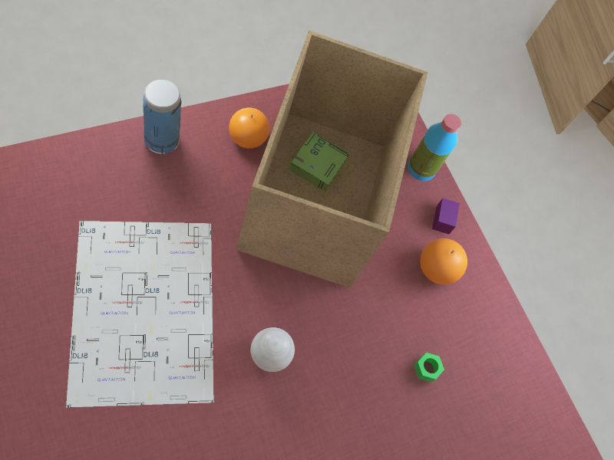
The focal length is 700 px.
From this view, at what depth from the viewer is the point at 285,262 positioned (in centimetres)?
114.7

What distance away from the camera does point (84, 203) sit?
3.739 ft

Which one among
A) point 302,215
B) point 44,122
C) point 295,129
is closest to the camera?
point 302,215

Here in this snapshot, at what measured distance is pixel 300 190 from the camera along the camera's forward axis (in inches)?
48.18

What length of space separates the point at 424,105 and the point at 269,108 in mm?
1321

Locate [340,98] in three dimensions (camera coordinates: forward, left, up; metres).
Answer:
(1.212, -0.058, 0.228)

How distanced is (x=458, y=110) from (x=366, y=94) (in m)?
1.418

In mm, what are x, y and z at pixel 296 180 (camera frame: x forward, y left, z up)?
(1231, 18, 87)

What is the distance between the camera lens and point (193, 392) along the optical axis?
1.043 m

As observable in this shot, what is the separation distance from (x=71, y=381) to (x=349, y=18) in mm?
1948

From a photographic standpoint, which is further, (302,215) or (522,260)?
(522,260)

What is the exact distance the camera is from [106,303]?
1.076 m

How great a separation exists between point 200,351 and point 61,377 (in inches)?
8.05

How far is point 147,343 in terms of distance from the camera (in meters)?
1.062

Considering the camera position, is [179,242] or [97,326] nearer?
[97,326]

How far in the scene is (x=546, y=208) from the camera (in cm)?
240.6

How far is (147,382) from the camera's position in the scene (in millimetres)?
1037

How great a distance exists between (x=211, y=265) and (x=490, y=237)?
4.604 ft

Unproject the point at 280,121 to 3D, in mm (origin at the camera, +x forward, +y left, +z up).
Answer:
(1015, 38, 158)

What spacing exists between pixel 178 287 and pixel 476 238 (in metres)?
0.534

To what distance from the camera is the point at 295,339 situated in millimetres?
1109

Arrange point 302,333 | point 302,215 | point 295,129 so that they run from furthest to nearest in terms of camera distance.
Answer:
1. point 295,129
2. point 302,333
3. point 302,215

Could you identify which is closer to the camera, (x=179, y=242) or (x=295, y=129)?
(x=179, y=242)
